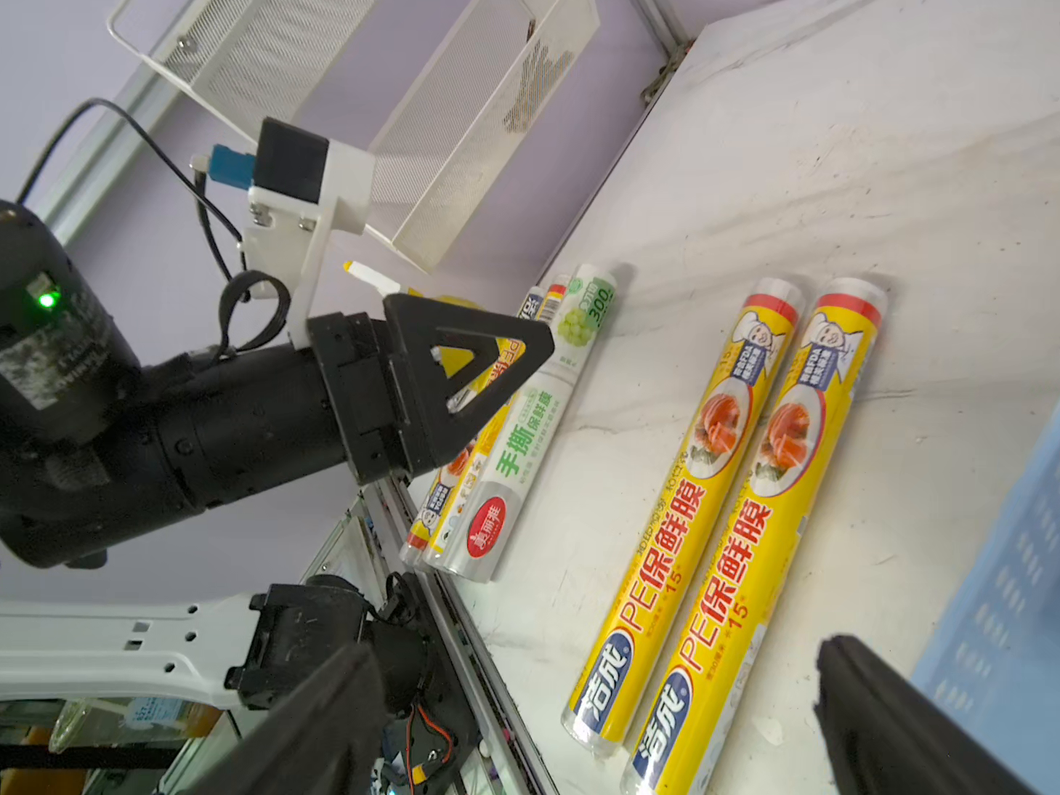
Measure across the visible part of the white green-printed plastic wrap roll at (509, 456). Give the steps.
Real size ≈ 30.3 cm
Edges: (456, 574), (596, 268)
Apparent size = √((596 - 456)² + (574 - 268)²) = 337 px
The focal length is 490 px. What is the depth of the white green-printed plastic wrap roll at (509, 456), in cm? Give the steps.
Depth = focal length · real size / apparent size = 490 · 30.3 / 337 = 44.1 cm
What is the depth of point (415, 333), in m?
0.21
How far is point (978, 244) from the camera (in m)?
0.31
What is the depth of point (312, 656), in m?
0.36
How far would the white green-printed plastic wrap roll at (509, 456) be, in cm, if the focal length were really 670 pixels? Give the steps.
Depth = focal length · real size / apparent size = 670 · 30.3 / 337 = 60.2 cm
